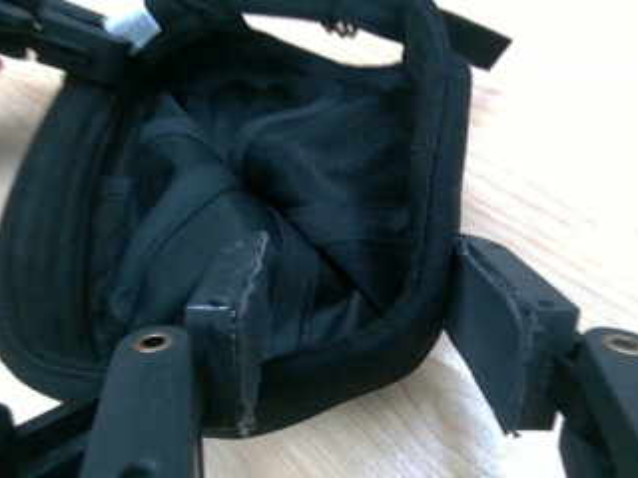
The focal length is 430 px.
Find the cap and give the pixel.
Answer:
[202, 200]

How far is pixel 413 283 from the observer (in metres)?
0.097

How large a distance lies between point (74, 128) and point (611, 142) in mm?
235

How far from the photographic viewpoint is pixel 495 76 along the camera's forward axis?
21.0 cm

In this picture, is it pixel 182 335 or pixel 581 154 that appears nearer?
pixel 182 335

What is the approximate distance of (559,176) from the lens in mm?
171

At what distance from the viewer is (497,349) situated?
78 millimetres

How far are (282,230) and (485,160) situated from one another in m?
0.092

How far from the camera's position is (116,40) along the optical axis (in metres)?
0.202

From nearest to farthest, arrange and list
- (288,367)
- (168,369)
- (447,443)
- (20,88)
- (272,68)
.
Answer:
(168,369), (288,367), (447,443), (272,68), (20,88)

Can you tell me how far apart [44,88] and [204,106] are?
147 millimetres

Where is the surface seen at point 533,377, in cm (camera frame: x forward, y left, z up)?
(7.1, -3.6, -2.3)

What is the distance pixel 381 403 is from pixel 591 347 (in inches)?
3.27

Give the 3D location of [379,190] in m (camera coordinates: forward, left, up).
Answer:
(0.159, -0.022, 0.018)

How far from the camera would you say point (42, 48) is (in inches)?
7.70

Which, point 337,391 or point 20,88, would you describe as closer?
point 337,391

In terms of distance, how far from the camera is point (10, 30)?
182 millimetres

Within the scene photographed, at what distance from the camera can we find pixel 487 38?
18.7 centimetres
